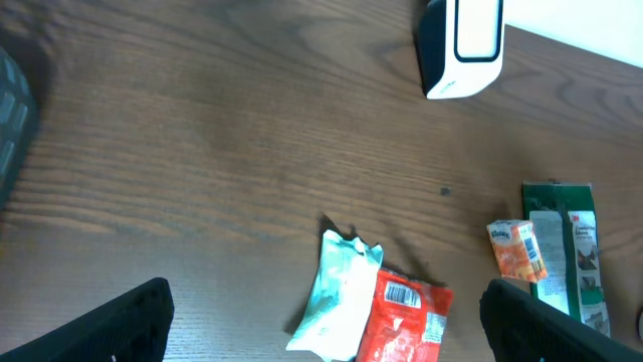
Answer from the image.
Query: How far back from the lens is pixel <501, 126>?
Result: About 47.9 cm
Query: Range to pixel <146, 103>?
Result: About 33.3 cm
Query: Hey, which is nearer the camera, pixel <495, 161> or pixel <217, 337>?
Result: Pixel <217, 337>
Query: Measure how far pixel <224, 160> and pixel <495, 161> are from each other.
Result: About 37.3 cm
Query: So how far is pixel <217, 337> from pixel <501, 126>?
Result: About 46.5 cm
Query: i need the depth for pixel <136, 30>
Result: About 33.9 cm
